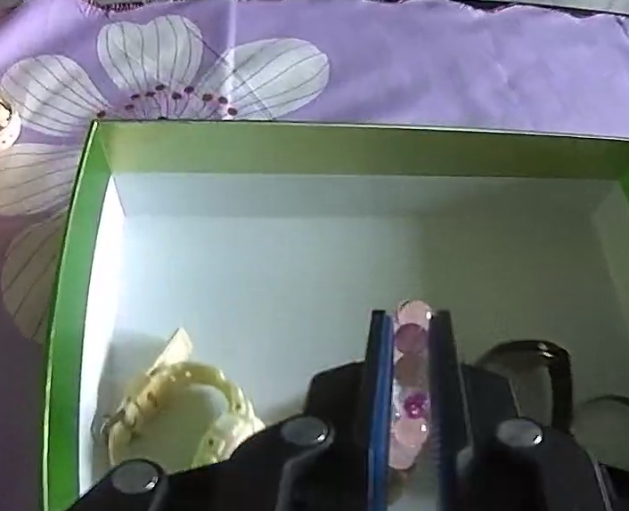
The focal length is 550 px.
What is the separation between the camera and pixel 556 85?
36.5 centimetres

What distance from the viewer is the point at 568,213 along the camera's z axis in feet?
0.965

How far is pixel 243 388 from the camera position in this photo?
0.783 ft

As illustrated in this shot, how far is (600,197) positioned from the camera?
0.924 ft

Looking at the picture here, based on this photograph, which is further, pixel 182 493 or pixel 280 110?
pixel 280 110

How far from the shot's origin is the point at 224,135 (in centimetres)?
22.5

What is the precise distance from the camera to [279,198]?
0.870ft

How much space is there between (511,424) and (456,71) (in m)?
0.326

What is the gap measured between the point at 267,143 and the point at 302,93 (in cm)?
11.4

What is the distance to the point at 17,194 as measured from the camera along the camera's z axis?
27.3 centimetres

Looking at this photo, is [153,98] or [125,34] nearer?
[153,98]

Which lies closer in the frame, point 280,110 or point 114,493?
point 114,493

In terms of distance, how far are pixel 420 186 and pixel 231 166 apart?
9.3 cm

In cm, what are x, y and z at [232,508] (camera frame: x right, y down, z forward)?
(-1.2, 3.5, 6.9)

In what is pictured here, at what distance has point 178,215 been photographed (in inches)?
10.83

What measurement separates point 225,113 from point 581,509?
0.960ft

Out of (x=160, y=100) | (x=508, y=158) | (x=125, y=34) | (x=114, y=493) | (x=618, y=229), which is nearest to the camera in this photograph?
(x=114, y=493)

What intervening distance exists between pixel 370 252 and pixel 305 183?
5.0 centimetres

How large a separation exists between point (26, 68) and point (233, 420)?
27.5cm

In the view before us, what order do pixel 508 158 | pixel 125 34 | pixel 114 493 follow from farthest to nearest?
pixel 125 34 > pixel 508 158 > pixel 114 493

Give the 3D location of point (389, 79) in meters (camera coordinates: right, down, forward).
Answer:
(0.048, -0.116, 0.347)

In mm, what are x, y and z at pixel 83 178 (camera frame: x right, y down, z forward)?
(-92, -28, 202)

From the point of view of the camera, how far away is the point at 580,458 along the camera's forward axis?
7.0 centimetres
